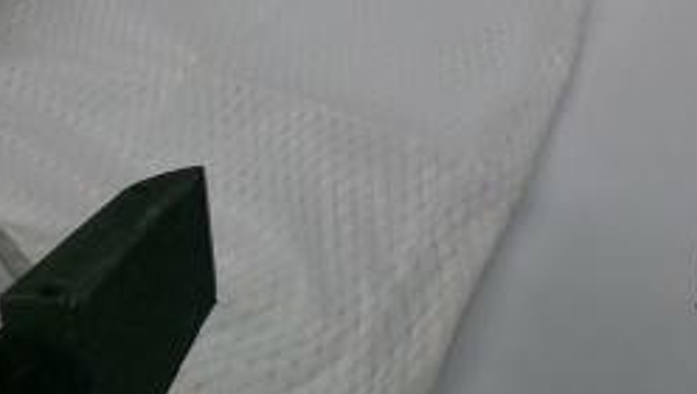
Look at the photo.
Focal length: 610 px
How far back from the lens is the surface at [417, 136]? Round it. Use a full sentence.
In camera coordinates, the surface at [417, 136] has a depth of 24 centimetres.
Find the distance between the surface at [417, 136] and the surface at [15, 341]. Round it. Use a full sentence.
The surface at [15, 341] lies at a distance from the surface at [417, 136] of about 18 centimetres.
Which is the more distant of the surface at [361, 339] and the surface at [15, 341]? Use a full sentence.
From the camera's viewpoint, the farther of the surface at [361, 339] and the surface at [15, 341] is the surface at [361, 339].
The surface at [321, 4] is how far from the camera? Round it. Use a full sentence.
The photo places the surface at [321, 4] at a depth of 30 centimetres.
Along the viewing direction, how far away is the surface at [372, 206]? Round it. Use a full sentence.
Measured from the camera, the surface at [372, 206] is 21 centimetres away.
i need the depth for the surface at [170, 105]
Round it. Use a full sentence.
Seen from the camera, the surface at [170, 105] lies at a depth of 25 centimetres.
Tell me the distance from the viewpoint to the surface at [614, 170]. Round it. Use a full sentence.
The photo places the surface at [614, 170] at a depth of 22 centimetres.
